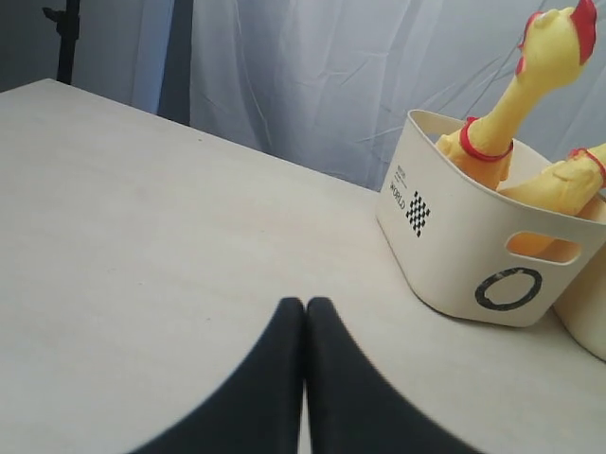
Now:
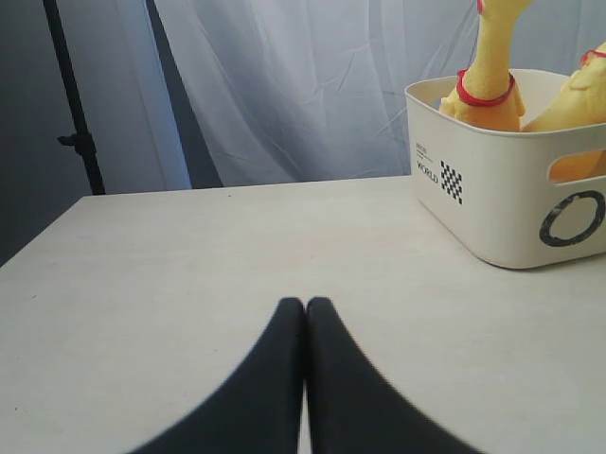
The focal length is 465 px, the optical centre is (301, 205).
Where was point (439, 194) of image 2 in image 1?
[400, 220]
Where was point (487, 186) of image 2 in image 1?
[450, 231]
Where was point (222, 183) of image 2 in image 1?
[189, 122]
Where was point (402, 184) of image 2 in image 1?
[367, 197]
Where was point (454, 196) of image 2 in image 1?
[415, 227]
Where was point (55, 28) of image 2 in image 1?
out of view
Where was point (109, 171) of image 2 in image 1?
[78, 63]
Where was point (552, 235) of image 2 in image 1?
[486, 295]
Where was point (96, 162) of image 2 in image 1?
[73, 48]
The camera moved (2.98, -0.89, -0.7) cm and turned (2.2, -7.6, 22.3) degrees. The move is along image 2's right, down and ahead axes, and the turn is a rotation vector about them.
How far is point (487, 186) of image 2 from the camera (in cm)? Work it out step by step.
Match in image 1: (450, 231)
Lens distortion: small
Corrected for the turn = (450, 231) rotated by (-2.2, 7.6, -22.3) degrees = (522, 176)
Disparity in x = 522 - 487 = 35 px
Pixels from centre = 522 - 301 = 221 px
Depth = (focal length * move right - pixels from centre * move ahead) / disparity = (465 * 2.98 - 221 * (-0.7)) / 35 = (1385.7 - (-154.7)) / 35 = 1540.4 / 35 = 44.0 cm
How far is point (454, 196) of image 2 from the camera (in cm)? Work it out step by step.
Match in image 1: (415, 227)
Lens distortion: small
Corrected for the turn = (415, 227) rotated by (-2.2, 7.6, -22.3) degrees = (485, 187)
Disparity in x = 485 - 454 = 31 px
Pixels from centre = 485 - 301 = 184 px
Depth = (focal length * move right - pixels from centre * move ahead) / disparity = (465 * 2.98 - 184 * (-0.7)) / 31 = (1385.7 - (-128.8)) / 31 = 1514.5 / 31 = 48.9 cm
